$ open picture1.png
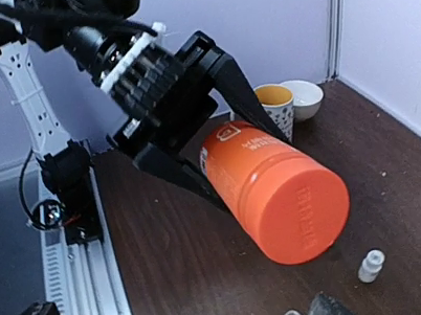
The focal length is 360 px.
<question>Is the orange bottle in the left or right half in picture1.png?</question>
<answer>right</answer>
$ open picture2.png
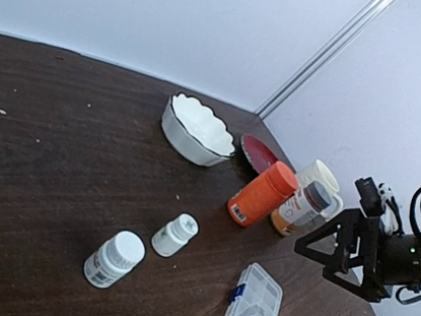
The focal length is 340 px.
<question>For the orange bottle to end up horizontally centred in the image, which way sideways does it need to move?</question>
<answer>left</answer>
